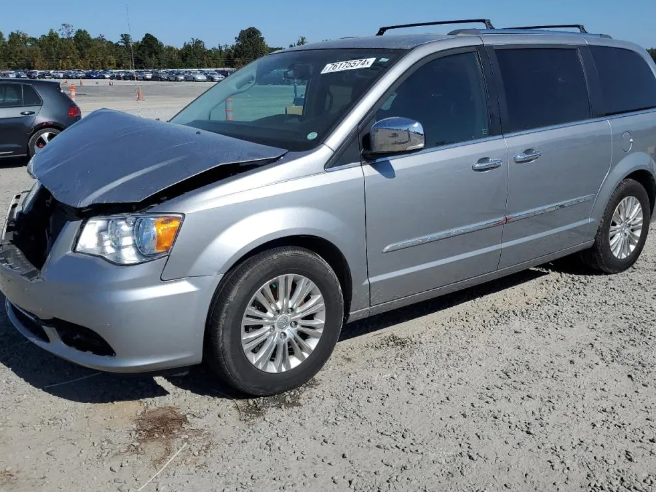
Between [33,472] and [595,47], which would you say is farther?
[595,47]

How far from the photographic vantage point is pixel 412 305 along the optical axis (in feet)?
16.2

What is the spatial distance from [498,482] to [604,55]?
3.74 meters

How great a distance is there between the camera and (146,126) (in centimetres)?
401

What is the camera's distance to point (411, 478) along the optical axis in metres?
2.94

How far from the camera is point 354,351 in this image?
4.16 metres

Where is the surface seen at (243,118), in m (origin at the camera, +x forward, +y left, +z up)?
(4.32, 0.54, 0.81)

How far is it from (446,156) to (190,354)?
1889mm

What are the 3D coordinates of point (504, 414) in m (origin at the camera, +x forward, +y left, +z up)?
(3.46, -0.88, -0.84)

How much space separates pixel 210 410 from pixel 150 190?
1.16 metres

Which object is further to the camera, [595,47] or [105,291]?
[595,47]

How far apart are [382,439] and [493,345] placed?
4.33 ft

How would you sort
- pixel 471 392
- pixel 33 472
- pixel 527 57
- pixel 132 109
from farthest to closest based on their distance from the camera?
pixel 132 109 > pixel 527 57 > pixel 471 392 > pixel 33 472

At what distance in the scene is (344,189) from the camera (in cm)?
362

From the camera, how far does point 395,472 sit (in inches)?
117

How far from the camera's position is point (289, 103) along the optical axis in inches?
169

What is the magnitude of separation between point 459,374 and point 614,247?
233cm

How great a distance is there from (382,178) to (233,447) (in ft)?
5.28

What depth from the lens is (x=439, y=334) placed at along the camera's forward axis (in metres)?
4.41

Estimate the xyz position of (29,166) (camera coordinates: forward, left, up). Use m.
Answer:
(3.93, 1.74, 0.46)

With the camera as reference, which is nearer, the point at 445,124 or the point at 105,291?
the point at 105,291

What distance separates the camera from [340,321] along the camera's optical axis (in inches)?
147

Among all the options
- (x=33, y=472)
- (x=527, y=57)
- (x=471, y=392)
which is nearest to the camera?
(x=33, y=472)
